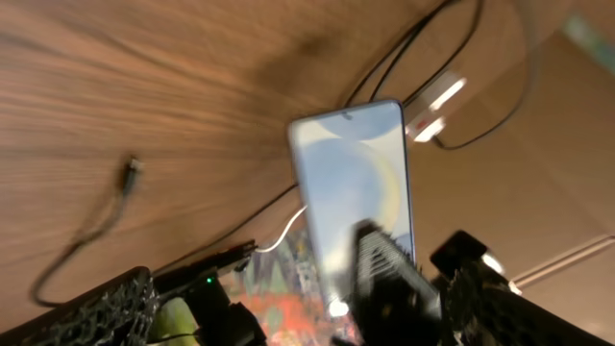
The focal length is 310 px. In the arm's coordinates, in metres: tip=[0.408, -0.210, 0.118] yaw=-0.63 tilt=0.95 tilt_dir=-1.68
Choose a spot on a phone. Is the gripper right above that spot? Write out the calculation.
Phone: at (347, 140)
Going straight down, the gripper lands at: (133, 20)
Gap right in the picture ≈ 0.070 m
Gap up in the picture ≈ -0.080 m
Picture right, in the arm's axes = (cos(yaw), sin(yaw)) = (cos(-0.63), sin(-0.63)) = (0.808, -0.589)
Picture up, in the arm's axes = (-sin(yaw), cos(yaw)) = (0.589, 0.808)
Move = gap right × picture right + gap up × picture up = 0.070 × (0.808, -0.589) + (-0.080) × (0.589, 0.808) = (0.009, -0.106) m
New position = tip + move = (0.408, -0.210) + (0.009, -0.106) = (0.417, -0.316) m
Distance to move = √(0.009² + (-0.106)²) = 0.106 m
Lined up (within 0.02 m)? 0.106 ≥ 0.02, so no
